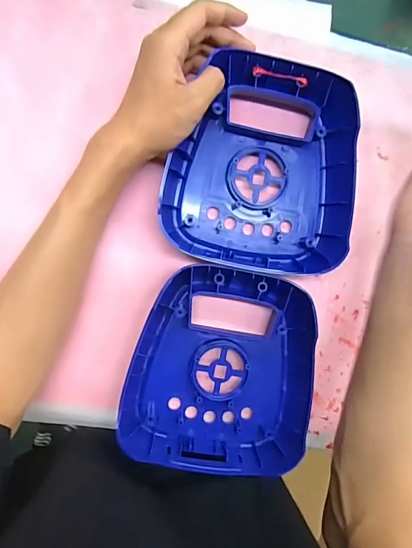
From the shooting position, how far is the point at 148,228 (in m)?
0.346

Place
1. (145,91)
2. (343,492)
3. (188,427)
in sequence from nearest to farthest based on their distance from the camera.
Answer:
(145,91) → (343,492) → (188,427)

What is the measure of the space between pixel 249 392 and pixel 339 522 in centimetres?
12.6

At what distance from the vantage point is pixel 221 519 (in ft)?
0.970

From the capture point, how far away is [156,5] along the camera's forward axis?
0.340m

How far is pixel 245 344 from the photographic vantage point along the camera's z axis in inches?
14.32

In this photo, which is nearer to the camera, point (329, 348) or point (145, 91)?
point (145, 91)

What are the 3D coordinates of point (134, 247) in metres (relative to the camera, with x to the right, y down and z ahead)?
(-0.065, -0.024, 0.345)

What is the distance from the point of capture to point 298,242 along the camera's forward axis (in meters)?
0.362

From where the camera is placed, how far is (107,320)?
13.70 inches

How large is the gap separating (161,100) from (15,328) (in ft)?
0.662

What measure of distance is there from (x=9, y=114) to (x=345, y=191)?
29.7 centimetres

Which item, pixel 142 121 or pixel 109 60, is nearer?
pixel 142 121

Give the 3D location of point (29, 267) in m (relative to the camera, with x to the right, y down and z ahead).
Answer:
(-0.131, -0.005, 0.283)

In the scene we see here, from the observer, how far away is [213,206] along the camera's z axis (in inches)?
13.70

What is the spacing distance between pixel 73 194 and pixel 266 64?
0.197 metres

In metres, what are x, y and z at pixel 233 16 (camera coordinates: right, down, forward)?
(0.022, -0.203, 0.301)

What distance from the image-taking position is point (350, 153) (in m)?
0.338

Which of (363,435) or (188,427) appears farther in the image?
(188,427)

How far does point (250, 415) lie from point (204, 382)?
2.33 inches

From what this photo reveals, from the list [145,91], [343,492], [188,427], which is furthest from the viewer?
[188,427]

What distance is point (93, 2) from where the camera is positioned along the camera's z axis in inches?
13.02
